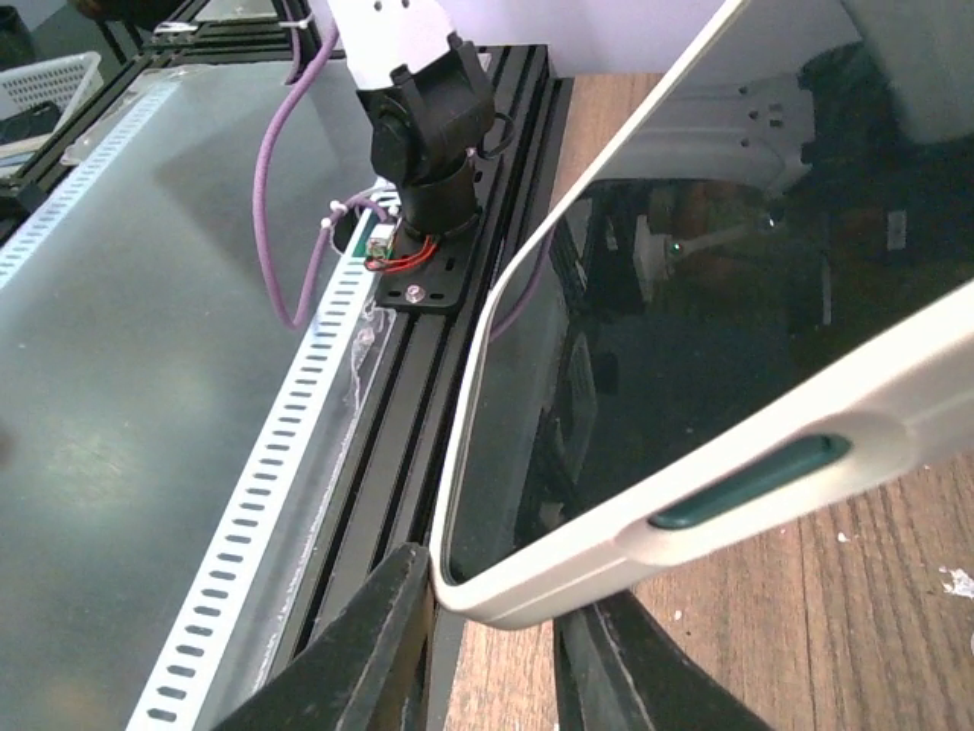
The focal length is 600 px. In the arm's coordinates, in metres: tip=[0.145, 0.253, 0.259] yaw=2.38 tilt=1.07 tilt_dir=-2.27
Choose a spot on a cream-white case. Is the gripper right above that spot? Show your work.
Cream-white case: pixel (609, 541)
Where the gripper would land: (493, 579)
Offset right in the image ~ 0.015 m
Offset up in the image ~ -0.009 m (measured in the arm's xy plane; from this camera angle, the point appears above the landing spot)
Image right, in the arm's axes = (cos(yaw), sin(yaw)) = (cos(2.38), sin(2.38)) = (-0.724, 0.690)
Image up, in the arm's axes = (-sin(yaw), cos(yaw)) = (-0.690, -0.724)
Move = offset right * image right + offset up * image up = 0.015 * (-0.724, 0.690) + (-0.009) * (-0.690, -0.724) = (-0.005, 0.017) m
Target = tip + move = (0.145, 0.253) + (-0.005, 0.017) = (0.140, 0.270) m
Length of the move = sqrt((-0.005)**2 + 0.017**2) = 0.018 m
Lined up (within 0.02 m)? 0.018 < 0.02, so yes
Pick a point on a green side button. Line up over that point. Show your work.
Green side button: pixel (746, 480)
Where the gripper would land: (493, 579)
Offset right in the image ~ 0.027 m
Offset up in the image ~ -0.006 m (measured in the arm's xy plane; from this camera angle, the point appears above the landing spot)
Image right, in the arm's axes = (cos(yaw), sin(yaw)) = (cos(2.38), sin(2.38)) = (-0.724, 0.690)
Image up, in the arm's axes = (-sin(yaw), cos(yaw)) = (-0.690, -0.724)
Move = offset right * image right + offset up * image up = 0.027 * (-0.724, 0.690) + (-0.006) * (-0.690, -0.724) = (-0.015, 0.023) m
Target = tip + move = (0.145, 0.253) + (-0.015, 0.023) = (0.130, 0.276) m
Length of the move = sqrt((-0.015)**2 + 0.023**2) = 0.027 m
Lined up before moving (within 0.02 m)? 0.027 >= 0.02, so no
